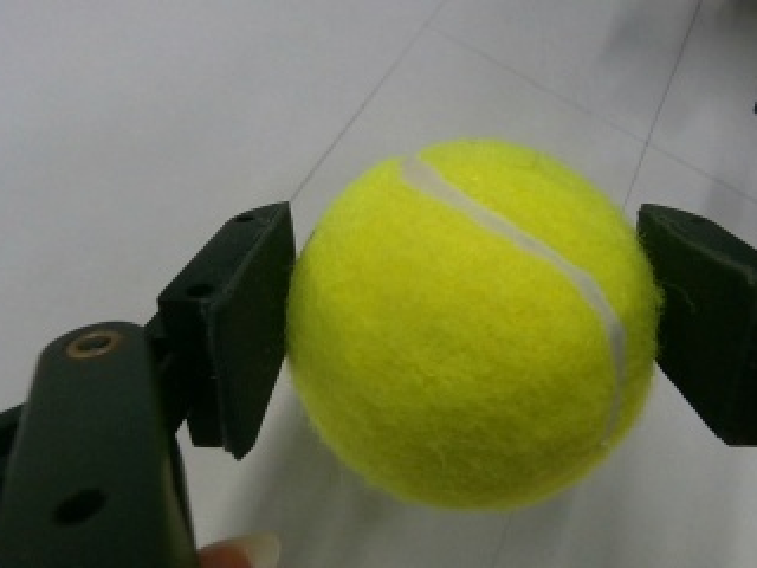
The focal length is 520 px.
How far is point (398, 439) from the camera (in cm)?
8.3
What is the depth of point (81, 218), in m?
0.134
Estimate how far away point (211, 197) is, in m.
0.144
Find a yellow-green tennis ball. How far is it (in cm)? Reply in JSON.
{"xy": [474, 306], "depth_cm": 7.7}
